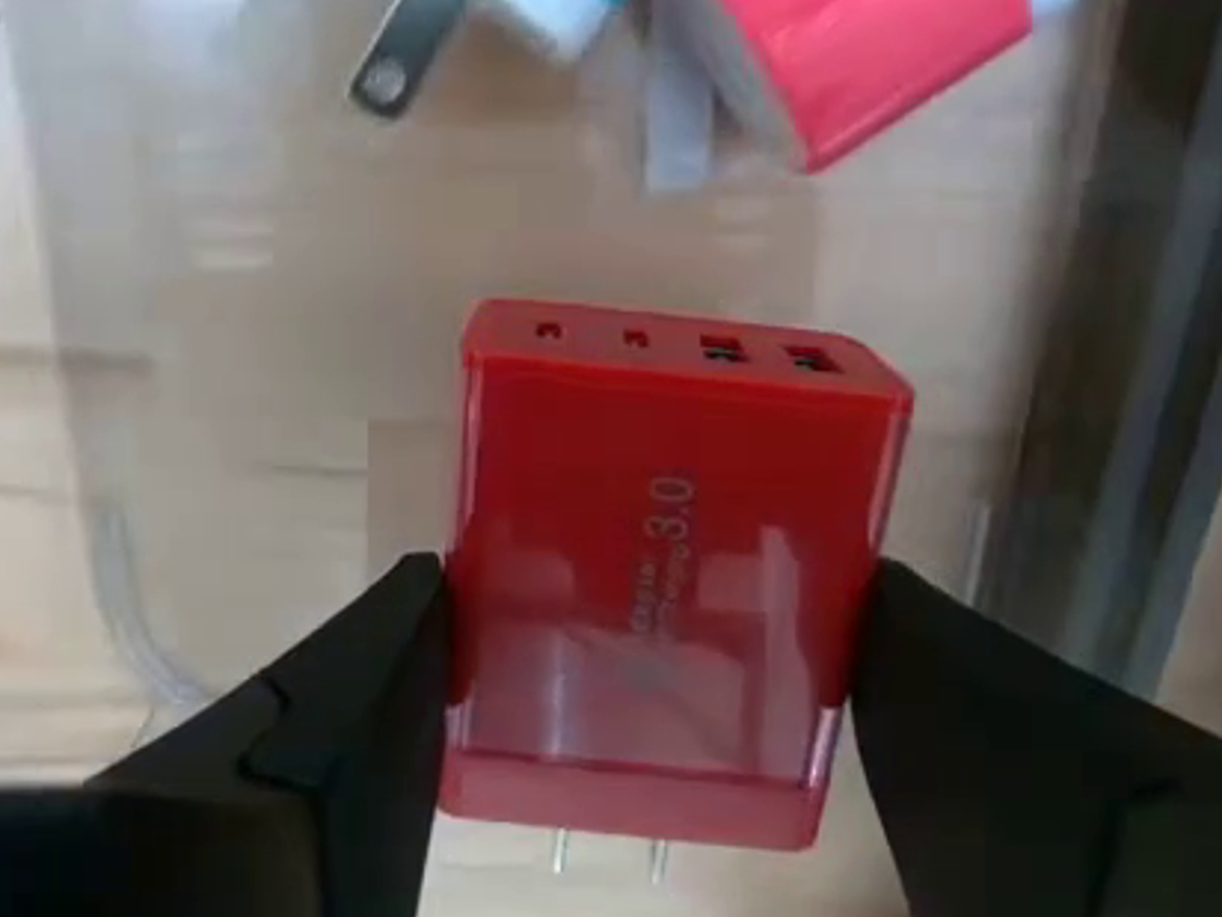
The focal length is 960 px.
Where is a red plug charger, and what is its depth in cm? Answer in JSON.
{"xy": [680, 461], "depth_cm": 8.9}
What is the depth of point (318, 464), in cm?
14.4
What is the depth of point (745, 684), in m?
0.095
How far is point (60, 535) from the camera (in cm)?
14.5
